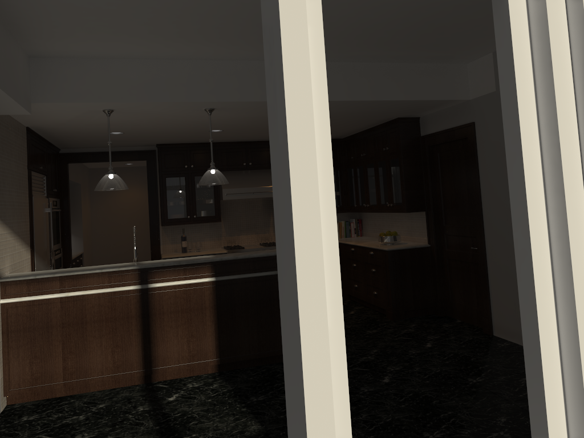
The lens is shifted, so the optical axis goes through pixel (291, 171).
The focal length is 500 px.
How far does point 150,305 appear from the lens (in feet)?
15.2

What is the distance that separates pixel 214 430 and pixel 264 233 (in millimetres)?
4832

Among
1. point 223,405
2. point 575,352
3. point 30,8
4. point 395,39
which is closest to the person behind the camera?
point 575,352

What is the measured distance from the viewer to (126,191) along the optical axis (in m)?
11.2

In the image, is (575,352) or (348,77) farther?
(348,77)

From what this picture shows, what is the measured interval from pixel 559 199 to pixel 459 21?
3281mm

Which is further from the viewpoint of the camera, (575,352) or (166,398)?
(166,398)

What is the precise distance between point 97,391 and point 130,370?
34 cm

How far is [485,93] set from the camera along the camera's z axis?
540cm

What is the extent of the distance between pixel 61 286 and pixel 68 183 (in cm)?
357

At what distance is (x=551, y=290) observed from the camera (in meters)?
1.34

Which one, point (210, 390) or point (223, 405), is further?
point (210, 390)

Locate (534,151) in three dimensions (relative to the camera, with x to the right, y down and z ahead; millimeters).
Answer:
(655, -52, 1359)

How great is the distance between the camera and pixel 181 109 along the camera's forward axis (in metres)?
5.15

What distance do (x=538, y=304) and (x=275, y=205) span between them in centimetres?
75

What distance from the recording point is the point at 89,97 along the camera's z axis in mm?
4550

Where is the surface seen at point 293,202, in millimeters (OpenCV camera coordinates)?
(4, 66, 1081)

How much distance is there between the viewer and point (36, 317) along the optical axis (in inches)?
172

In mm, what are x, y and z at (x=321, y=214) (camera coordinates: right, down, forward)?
(68, 99, 1165)

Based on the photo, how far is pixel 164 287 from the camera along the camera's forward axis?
468 centimetres

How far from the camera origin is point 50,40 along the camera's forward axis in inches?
159

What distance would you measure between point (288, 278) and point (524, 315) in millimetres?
697

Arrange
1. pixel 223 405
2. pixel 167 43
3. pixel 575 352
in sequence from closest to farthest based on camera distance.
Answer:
pixel 575 352 < pixel 223 405 < pixel 167 43
